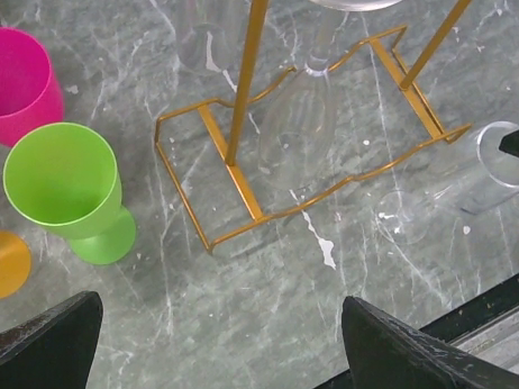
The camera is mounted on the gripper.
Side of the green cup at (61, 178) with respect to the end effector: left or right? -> left
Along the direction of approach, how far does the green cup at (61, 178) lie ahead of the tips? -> 8.4 inches
